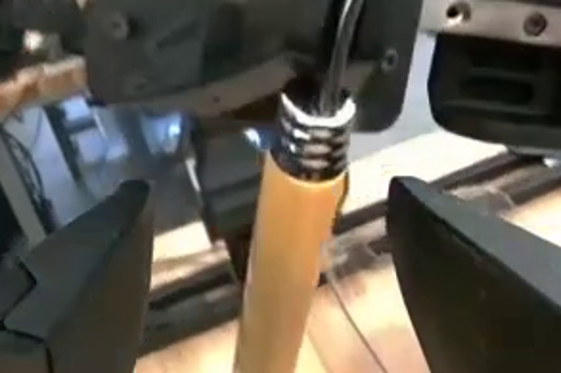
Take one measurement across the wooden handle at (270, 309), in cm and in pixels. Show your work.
Actual size ≈ 1.0 cm
Edge pixels: (244, 305), (308, 317)
Size in the image = sqrt((308 - 244)^2 + (317 - 305)^2) = 65 px
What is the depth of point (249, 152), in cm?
56.6
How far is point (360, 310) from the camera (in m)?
0.587
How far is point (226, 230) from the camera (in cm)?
56.4
